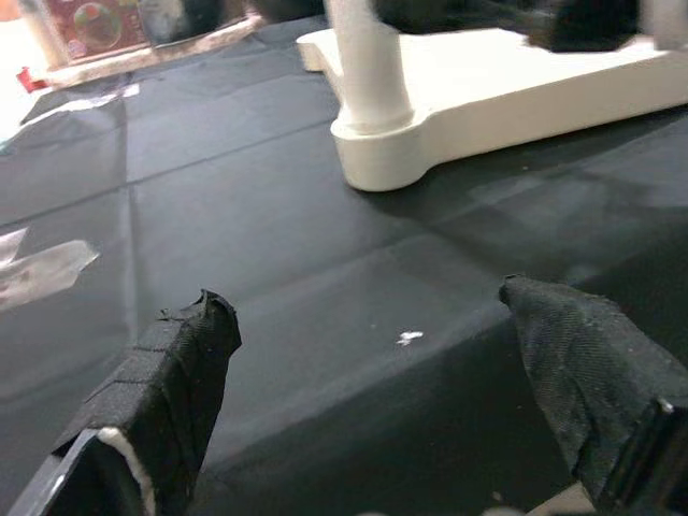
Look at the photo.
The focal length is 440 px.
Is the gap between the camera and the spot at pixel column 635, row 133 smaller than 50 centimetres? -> Yes
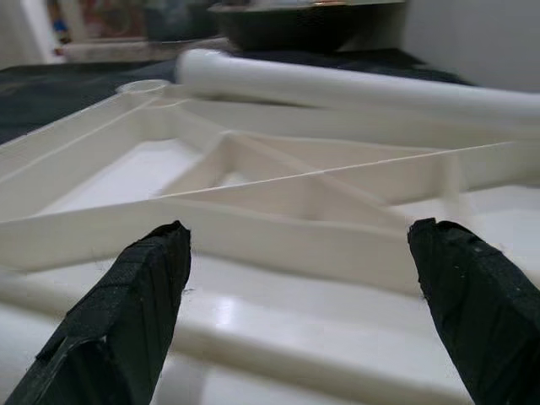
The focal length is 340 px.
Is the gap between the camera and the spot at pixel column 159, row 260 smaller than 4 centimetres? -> No
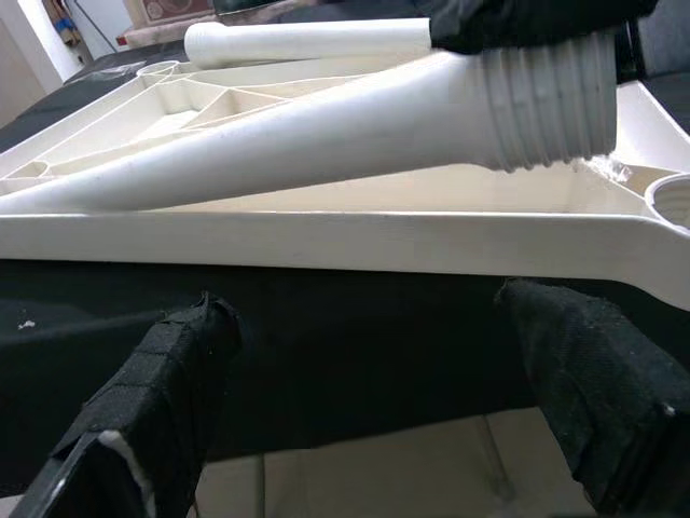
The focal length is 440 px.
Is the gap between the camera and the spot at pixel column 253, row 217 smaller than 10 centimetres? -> No
